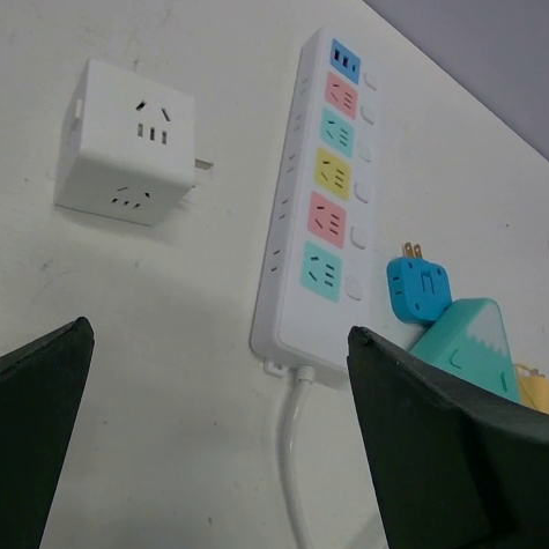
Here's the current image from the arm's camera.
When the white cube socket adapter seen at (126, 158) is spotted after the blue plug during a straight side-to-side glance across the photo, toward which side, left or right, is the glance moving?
Left
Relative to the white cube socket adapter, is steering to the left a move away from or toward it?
Toward
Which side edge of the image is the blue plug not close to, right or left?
Left
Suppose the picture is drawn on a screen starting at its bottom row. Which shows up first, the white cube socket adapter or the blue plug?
The blue plug
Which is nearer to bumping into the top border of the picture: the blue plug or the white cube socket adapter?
The white cube socket adapter
